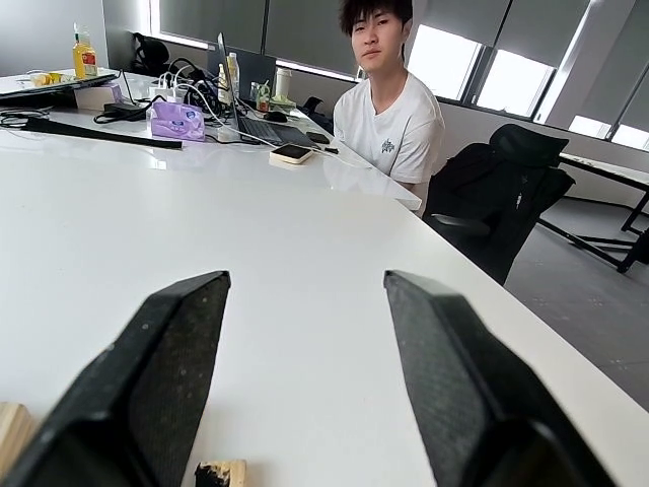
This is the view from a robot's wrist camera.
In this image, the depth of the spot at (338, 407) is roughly 19.6 cm.
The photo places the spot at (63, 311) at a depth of 21.9 cm.
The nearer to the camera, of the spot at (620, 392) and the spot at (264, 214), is the spot at (620, 392).
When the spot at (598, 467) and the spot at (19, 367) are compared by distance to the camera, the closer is the spot at (598, 467).
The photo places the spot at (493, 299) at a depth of 35.3 cm.
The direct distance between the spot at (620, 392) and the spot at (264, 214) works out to 40.7 cm.
